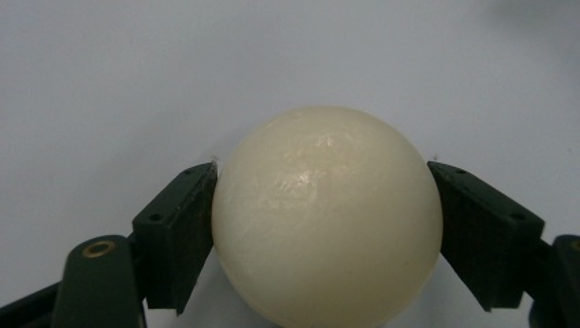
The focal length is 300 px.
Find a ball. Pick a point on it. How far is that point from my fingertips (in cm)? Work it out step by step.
Where the fingertips would meet: pixel (315, 183), depth ≈ 11.4 cm
Ball: pixel (327, 222), depth ≈ 7.0 cm
Ahead = object depth - fingertip depth = 7.0 - 11.4 = -4.4 cm
Right of the fingertips ≈ -0.1 cm
Down from the fingertips ≈ 0.6 cm
Distance = √(ahead² + right² + down²) = √((-4.4)² + (-0.1)² + 0.6²) = 4.4 cm
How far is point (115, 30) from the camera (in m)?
0.147
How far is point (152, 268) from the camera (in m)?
0.067
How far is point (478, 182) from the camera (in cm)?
8.1
